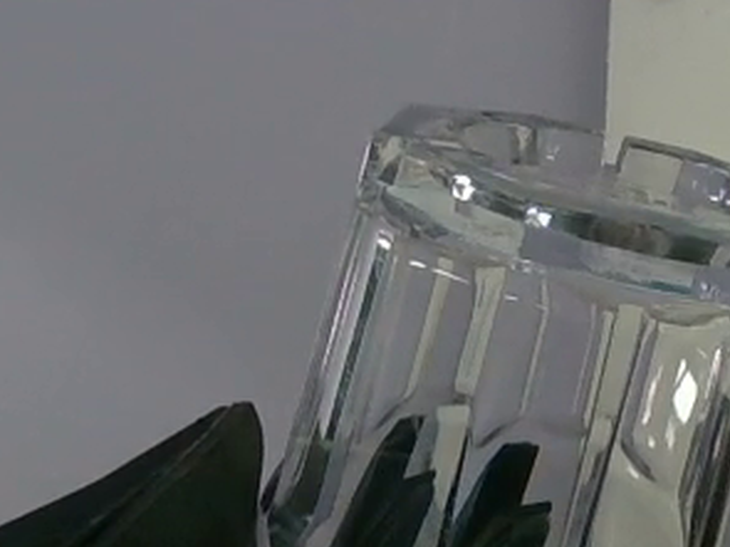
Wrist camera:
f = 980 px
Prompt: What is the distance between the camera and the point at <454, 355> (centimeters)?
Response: Its depth is about 10.2 centimeters.

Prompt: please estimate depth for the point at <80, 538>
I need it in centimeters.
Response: I'd say 9.8 centimeters.

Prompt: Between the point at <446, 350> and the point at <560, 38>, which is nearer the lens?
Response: The point at <446, 350> is closer to the camera.

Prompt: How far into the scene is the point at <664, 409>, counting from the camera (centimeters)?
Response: Maybe 9.7 centimeters.

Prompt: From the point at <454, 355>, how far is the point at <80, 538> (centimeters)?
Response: 4.0 centimeters or so.

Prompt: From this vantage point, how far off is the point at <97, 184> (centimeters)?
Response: About 76.8 centimeters.

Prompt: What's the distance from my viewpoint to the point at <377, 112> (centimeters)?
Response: It's about 78.6 centimeters away.

